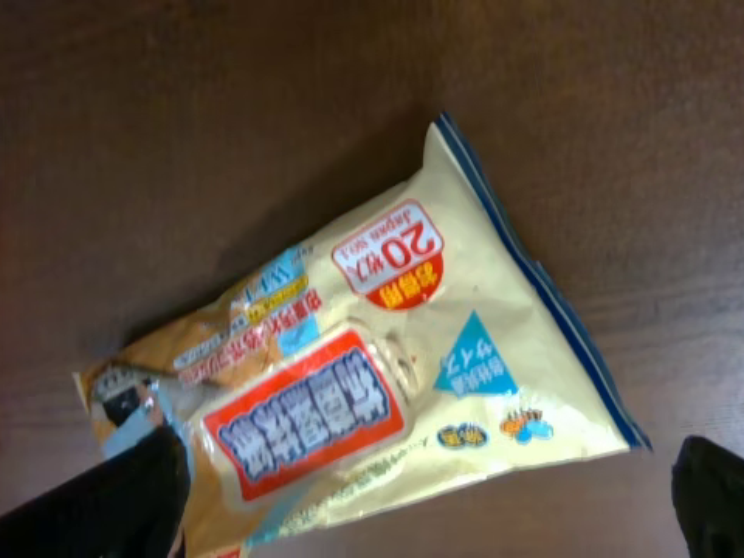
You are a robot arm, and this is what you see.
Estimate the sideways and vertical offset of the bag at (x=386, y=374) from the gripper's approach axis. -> Left by 2 cm and down by 4 cm.
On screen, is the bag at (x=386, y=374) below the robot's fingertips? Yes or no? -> No.
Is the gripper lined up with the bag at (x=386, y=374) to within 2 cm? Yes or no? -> no
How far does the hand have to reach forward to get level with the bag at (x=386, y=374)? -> 8 cm.
